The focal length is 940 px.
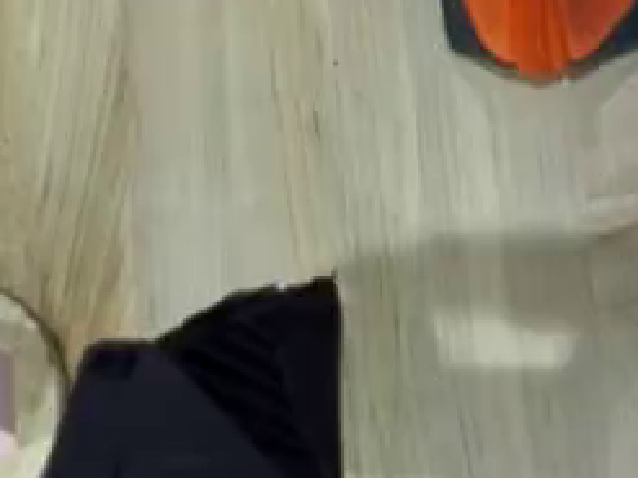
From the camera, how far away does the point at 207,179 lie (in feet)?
1.259

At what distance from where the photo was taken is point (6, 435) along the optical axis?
0.341 metres

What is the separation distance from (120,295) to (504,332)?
0.522ft

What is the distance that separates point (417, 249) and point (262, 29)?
0.359 ft

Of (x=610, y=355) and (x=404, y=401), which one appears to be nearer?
(x=610, y=355)

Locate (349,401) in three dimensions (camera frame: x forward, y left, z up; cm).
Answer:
(36.1, -1.2, -6.2)

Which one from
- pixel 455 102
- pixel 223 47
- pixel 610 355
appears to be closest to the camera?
pixel 610 355

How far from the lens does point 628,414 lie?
330 mm

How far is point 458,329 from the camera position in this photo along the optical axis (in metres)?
0.350

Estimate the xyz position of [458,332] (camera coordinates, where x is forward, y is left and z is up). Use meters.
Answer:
(0.350, -0.052, -0.035)

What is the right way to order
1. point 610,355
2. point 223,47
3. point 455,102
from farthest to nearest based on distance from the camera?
point 223,47 > point 455,102 > point 610,355

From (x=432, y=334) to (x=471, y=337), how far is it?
0.048 feet

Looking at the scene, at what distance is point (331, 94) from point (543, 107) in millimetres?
82

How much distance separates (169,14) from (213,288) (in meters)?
0.116

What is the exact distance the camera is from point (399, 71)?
0.362 m

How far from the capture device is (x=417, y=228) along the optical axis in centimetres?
35.6

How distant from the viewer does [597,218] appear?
336 millimetres

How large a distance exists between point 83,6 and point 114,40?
22mm

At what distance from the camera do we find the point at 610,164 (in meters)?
0.336

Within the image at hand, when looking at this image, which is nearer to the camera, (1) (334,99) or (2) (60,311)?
(1) (334,99)

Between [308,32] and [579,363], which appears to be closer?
[579,363]

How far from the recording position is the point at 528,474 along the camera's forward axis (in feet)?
1.114

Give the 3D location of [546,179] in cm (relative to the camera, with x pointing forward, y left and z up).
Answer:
(34.3, -8.4, 2.2)
